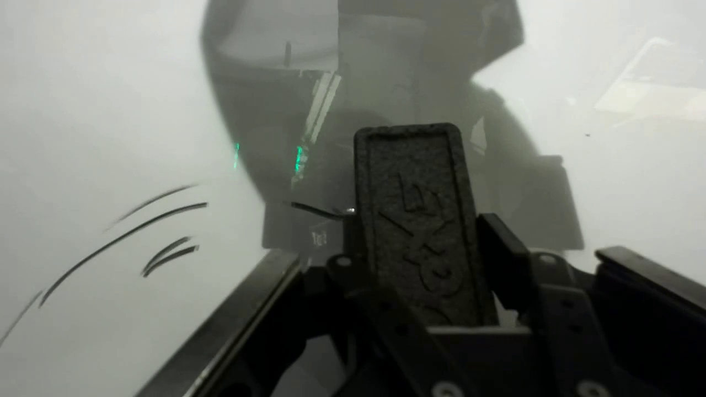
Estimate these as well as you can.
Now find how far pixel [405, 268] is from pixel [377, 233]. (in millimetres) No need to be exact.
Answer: Estimated: 18 mm.
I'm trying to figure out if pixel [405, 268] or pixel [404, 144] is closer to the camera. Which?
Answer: Pixel [405, 268] is in front.
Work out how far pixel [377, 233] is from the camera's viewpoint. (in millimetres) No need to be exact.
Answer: Around 160 mm.
